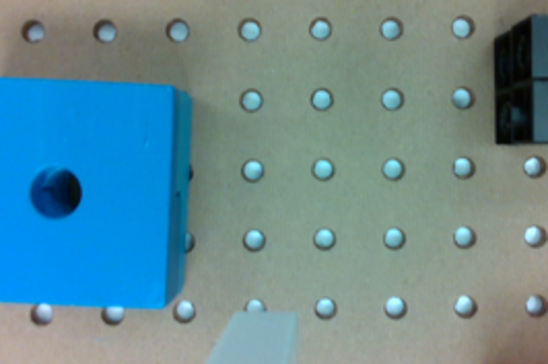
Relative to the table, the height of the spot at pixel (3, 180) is 2.9 cm.
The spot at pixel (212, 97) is 0.0 cm above the table.
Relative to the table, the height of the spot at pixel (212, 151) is 0.0 cm.
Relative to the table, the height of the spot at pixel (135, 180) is 2.9 cm.
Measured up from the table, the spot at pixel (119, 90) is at 2.9 cm.
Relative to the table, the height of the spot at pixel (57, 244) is 2.9 cm.
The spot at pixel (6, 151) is 3.0 cm above the table.
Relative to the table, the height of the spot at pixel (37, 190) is 2.5 cm.
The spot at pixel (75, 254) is 2.9 cm above the table.
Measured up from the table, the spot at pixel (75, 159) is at 2.9 cm.
